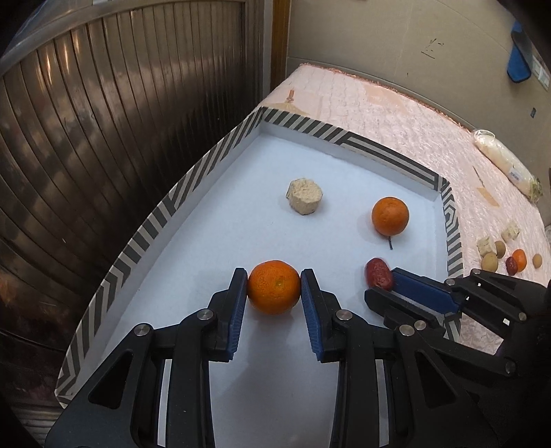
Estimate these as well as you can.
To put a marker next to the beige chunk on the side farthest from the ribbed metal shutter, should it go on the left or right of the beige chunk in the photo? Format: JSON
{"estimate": "right"}
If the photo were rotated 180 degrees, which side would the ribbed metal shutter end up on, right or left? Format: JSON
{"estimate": "right"}
